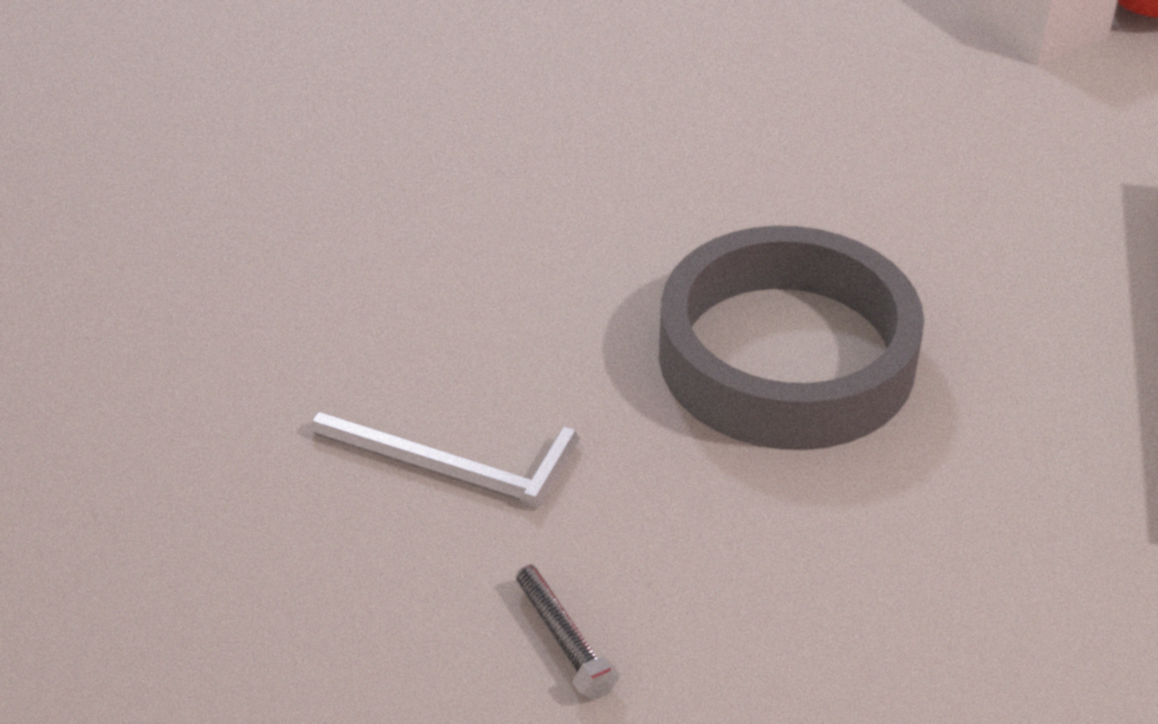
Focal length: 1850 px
Q1. teleop here, will the roll of tape fit between the pads at 200 millimetres open? True or false?
A1. true

Q2. What distance separates the hex key from the camera in millimeters? Don't use digits.
A2. six hundred thirty-five millimetres

Q3. Could you tell me how far apart the hex key at pixel <455, 464> and the bolt at pixel <568, 636> really are in millimeters? Don't use digits.
A3. eighty-five millimetres

